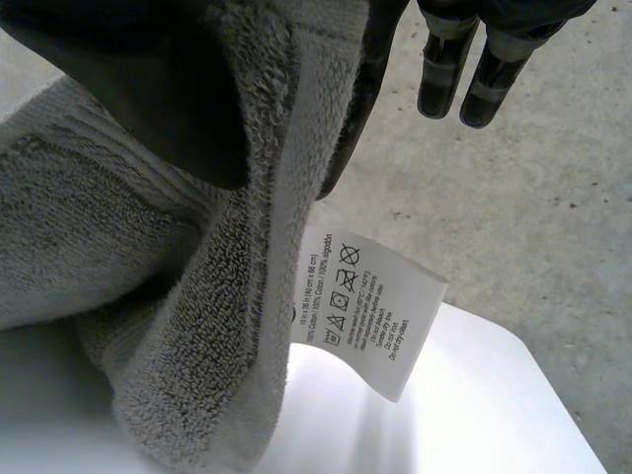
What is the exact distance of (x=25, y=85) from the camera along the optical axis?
30.05 inches

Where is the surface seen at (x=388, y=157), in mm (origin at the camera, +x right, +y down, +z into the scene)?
(120, -121, 616)

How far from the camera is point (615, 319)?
57.4cm

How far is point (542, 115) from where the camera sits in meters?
0.554

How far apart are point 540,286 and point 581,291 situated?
0.056 meters

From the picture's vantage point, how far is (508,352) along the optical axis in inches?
20.39

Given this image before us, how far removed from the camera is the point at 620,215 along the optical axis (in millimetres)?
550

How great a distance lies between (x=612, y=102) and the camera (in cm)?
53.0

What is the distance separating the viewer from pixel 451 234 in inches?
24.10

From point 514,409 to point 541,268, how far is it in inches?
10.83

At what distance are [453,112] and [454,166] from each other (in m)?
0.081

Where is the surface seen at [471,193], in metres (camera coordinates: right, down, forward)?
(0.243, -0.063, 0.595)

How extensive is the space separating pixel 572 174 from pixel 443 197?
7.07 inches

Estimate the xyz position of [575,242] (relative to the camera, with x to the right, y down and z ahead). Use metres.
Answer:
(0.388, 0.013, 0.570)

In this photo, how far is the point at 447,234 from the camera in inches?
24.15

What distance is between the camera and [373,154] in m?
0.621

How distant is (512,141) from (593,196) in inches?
5.46

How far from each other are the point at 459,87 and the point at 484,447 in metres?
0.478

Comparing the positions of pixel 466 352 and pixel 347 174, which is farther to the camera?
pixel 347 174
